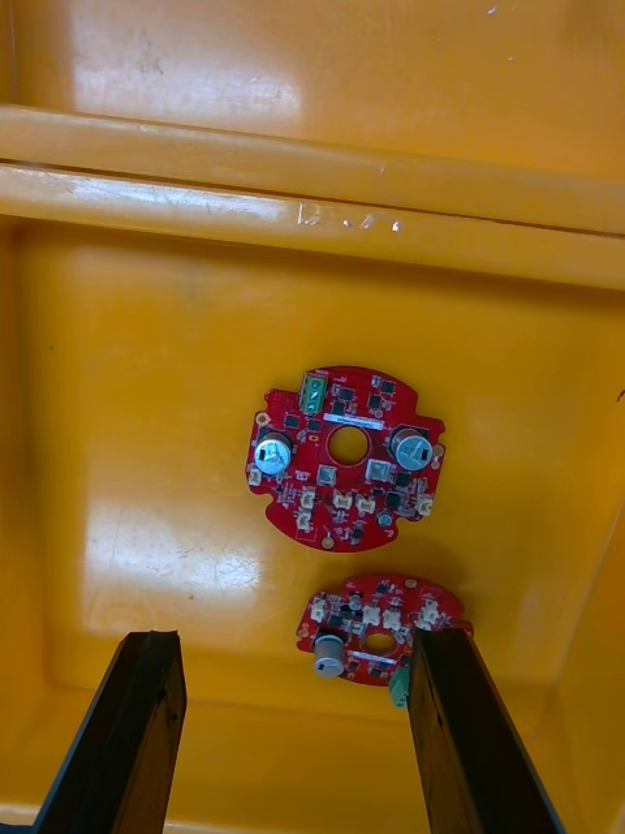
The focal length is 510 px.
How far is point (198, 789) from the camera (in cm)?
27.2
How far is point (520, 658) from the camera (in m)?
0.292
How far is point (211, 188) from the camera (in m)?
0.156
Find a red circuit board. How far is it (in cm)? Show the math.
Pixel: (313, 499)
Edge pixels: (252, 440), (438, 478)
Size in pixels = sqrt((438 - 252)^2 + (478 - 440)^2) = 190 px
Physical size ≈ 9.1 cm
Depth = focal length * physical size / size in pixels = 510 * 9.1 / 190 = 24.4 cm
